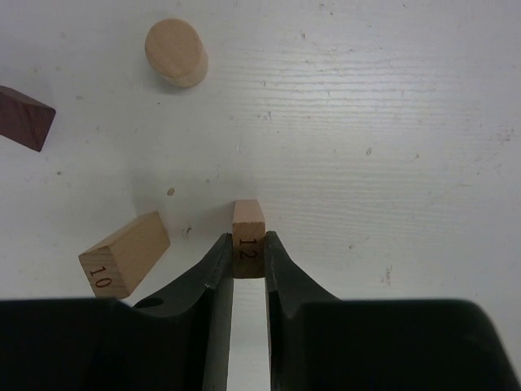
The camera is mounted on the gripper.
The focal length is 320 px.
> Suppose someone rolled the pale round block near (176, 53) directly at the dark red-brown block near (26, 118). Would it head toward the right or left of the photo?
left
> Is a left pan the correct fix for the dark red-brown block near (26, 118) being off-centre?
yes
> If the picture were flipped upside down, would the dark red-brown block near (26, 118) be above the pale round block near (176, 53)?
yes
